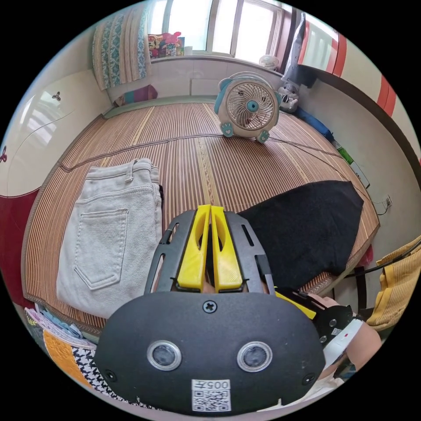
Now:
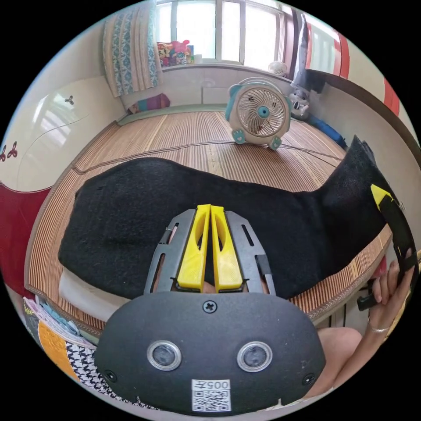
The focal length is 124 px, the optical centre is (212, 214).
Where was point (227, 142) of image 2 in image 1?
[215, 135]
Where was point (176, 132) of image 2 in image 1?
[164, 125]
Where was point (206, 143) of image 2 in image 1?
[195, 136]
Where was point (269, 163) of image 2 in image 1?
[257, 156]
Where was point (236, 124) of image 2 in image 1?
[225, 117]
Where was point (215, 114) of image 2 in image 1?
[203, 106]
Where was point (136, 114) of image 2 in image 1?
[122, 107]
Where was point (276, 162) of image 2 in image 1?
[264, 156]
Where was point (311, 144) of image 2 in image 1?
[298, 137]
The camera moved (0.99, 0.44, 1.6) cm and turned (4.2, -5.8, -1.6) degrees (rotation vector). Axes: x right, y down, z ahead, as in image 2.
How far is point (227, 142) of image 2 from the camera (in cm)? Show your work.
In image 1: (215, 135)
Lens distortion: too large to triangulate
Estimated depth ~ 54.3 cm
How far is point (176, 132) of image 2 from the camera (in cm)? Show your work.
In image 1: (164, 125)
Lens distortion: too large to triangulate
Estimated depth ~ 63.3 cm
